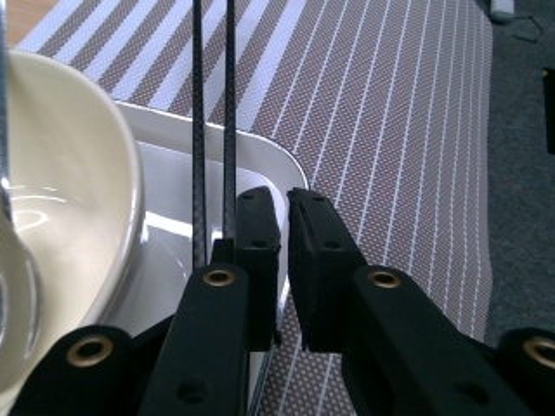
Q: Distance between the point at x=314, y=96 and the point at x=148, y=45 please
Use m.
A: I get 0.103m.
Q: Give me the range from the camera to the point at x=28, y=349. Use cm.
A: Roughly 11.2cm.
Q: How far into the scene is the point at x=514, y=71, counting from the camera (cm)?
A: I'd estimate 116.8cm.
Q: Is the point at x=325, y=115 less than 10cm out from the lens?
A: No.
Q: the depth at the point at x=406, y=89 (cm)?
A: It's about 21.4cm away.
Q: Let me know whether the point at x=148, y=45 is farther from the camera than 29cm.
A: No.
